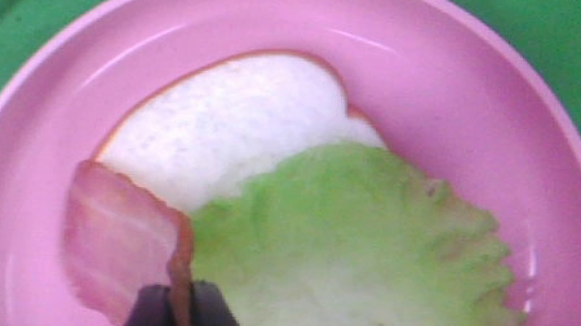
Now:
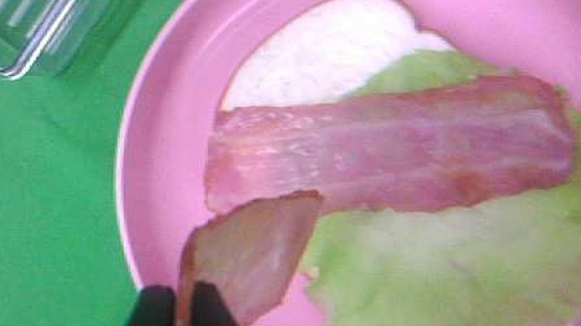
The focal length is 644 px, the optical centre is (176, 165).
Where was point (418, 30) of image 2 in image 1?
[348, 113]
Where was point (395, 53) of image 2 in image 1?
[316, 137]
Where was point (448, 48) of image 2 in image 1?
[377, 142]
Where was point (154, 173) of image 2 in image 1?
out of view
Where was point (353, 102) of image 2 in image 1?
[258, 191]
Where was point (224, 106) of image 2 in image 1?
[98, 162]
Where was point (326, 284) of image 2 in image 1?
out of view
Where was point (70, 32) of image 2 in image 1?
out of view
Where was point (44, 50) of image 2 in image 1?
out of view
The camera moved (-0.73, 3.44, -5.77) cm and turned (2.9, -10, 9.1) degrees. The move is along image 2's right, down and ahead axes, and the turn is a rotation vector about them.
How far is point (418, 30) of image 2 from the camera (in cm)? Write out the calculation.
Match in image 1: (348, 113)
Lens distortion: small
Corrected for the turn = (348, 113) rotated by (-2.9, 10, -9.1) degrees = (465, 106)
Shift in y = 106 - 30 = 76 px
Pixels from centre = 106 - 165 = -59 px
Depth = (focal length · move down - pixels from centre · move ahead) / shift = (644 · 3.44 - (-59) · (-5.77)) / 76 = (2215.36 - 340.43) / 76 = 1874.93 / 76 = 24.7 cm
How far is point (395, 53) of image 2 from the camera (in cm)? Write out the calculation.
Match in image 1: (316, 137)
Lens distortion: small
Corrected for the turn = (316, 137) rotated by (-2.9, 10, -9.1) degrees = (435, 137)
Shift in y = 137 - 53 = 84 px
Pixels from centre = 137 - 165 = -28 px
Depth = (focal length · move down - pixels from centre · move ahead) / shift = (644 · 3.44 - (-28) · (-5.77)) / 84 = (2215.36 - 161.56) / 84 = 2053.8 / 84 = 24.5 cm
